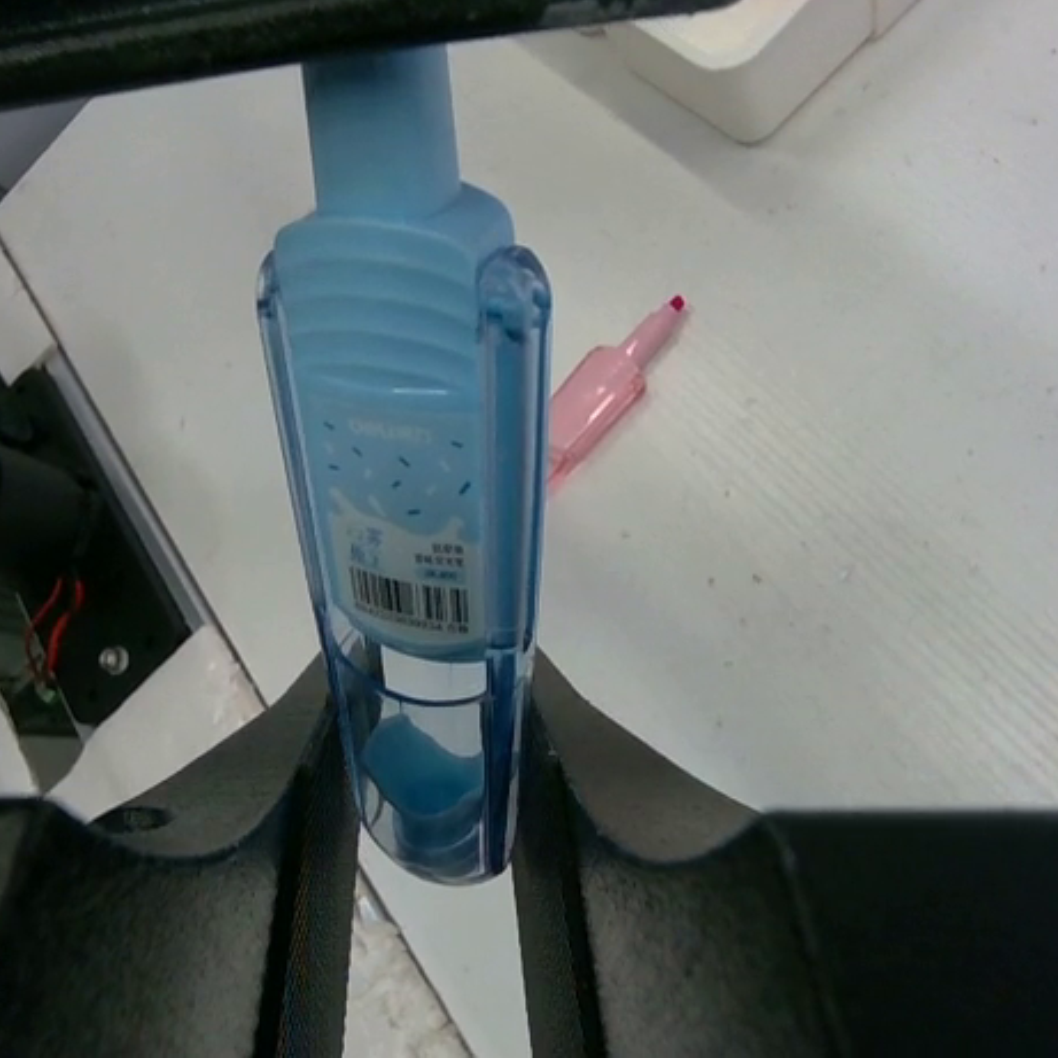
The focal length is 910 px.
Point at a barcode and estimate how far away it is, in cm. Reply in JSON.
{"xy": [402, 600], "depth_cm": 9.4}
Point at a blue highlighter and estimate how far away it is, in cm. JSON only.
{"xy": [402, 299], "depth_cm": 7.7}
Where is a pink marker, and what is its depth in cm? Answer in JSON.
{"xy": [604, 386], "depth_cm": 34.8}
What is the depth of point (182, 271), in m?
0.478
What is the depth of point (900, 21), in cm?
34.5
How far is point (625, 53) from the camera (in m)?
0.372
